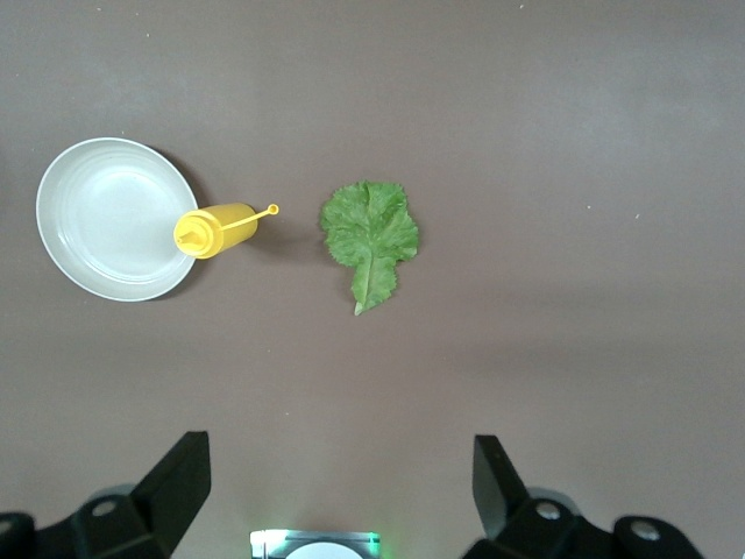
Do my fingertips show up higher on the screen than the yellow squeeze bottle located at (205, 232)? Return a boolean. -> false
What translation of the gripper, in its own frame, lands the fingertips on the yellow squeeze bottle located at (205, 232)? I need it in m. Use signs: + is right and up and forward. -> [-0.145, 0.075, 0.267]
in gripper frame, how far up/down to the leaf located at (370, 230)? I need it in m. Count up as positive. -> 0.077
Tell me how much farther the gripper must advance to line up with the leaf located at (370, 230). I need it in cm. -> 40.4
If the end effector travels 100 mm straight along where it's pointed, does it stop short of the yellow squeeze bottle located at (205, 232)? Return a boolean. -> true
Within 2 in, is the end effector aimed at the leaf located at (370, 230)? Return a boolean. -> false
